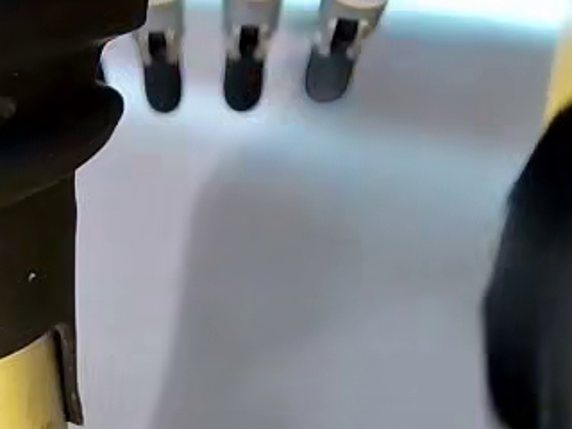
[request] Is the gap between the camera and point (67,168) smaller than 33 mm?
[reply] No.
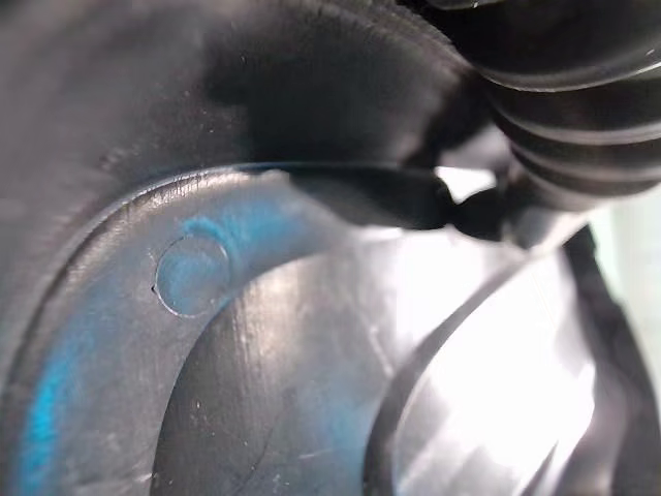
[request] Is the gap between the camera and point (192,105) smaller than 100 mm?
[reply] Yes.
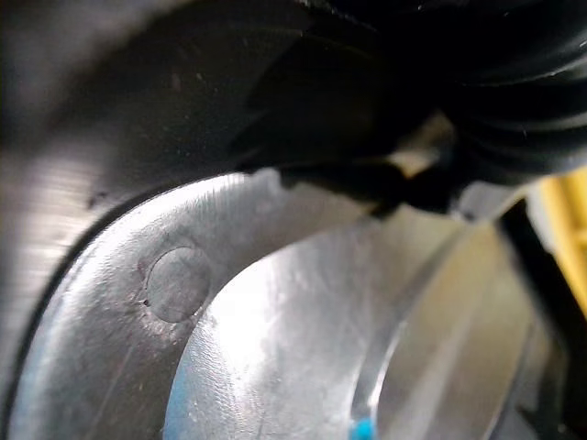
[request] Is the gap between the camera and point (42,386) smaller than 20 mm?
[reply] No.
